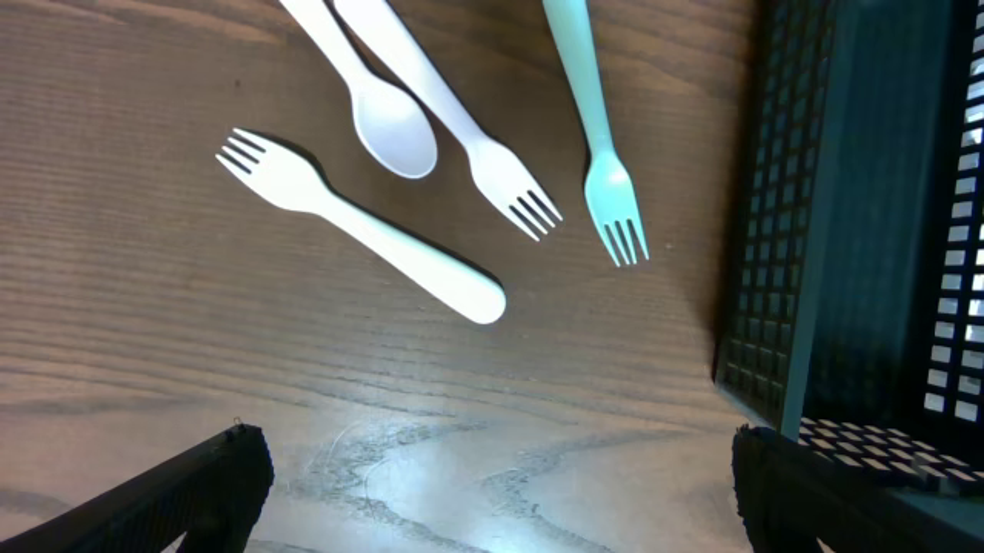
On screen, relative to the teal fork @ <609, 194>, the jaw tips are lower.
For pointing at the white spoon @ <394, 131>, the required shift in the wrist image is up.
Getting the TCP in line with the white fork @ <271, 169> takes 10.9 centimetres to the left and 1.2 centimetres up.
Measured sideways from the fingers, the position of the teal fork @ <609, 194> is 6.0 centimetres to the right.
